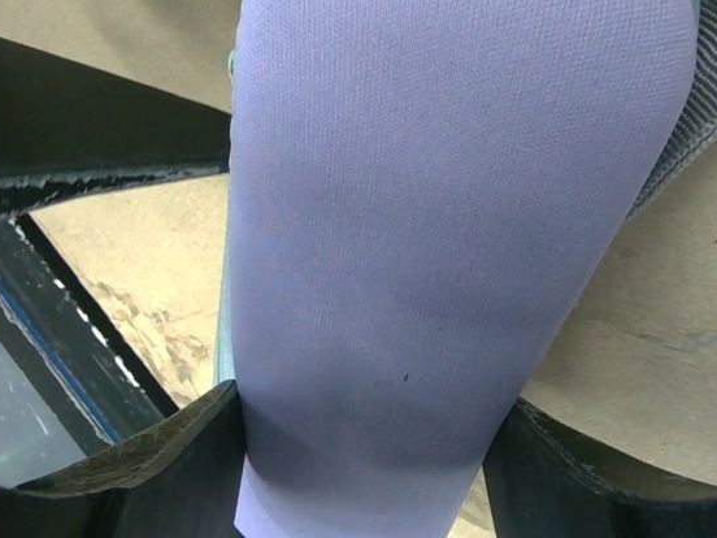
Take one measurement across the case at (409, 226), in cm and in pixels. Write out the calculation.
True span ≈ 6.3 cm
Edge pixels: (230, 226), (620, 226)
Span in pixels = 620 - 230 = 390 px
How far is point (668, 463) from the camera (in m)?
0.14
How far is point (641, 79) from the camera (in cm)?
7.1
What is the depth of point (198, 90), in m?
0.18
